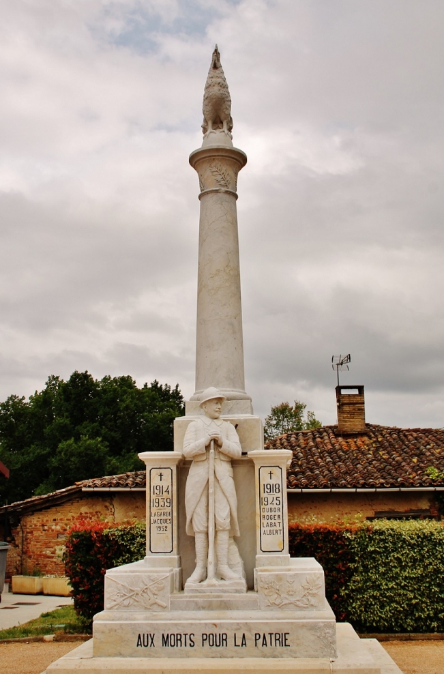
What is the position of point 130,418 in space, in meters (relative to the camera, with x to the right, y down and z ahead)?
(-4.62, 4.12, 32.53)

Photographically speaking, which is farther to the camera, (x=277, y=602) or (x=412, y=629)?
(x=412, y=629)

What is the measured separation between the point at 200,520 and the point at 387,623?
16.8 ft

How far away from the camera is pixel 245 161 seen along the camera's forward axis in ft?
24.1

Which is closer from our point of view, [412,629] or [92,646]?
[92,646]

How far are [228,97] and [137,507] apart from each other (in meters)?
12.0

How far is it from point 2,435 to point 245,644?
30.3m

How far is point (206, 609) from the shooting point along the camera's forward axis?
549 cm

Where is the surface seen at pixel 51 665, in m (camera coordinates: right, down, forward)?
(-1.35, 2.60, 5.05)

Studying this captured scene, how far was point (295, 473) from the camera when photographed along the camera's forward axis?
16.3m

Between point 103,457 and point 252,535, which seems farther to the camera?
point 103,457

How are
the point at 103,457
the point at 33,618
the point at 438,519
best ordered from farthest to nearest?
the point at 103,457, the point at 438,519, the point at 33,618

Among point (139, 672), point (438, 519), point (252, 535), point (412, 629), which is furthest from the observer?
point (438, 519)

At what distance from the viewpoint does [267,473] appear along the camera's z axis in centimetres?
591

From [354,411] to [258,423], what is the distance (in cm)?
1384

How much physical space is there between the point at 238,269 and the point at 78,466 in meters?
22.6

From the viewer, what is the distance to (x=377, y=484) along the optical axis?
15.0 m

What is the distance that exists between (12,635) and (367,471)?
31.5 ft

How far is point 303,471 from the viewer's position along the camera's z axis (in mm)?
16420

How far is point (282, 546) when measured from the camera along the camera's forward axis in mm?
5750

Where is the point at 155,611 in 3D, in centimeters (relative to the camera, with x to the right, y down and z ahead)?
(-56, 234, 547)

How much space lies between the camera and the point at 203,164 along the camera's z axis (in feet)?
23.5

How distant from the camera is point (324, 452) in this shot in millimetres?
18030
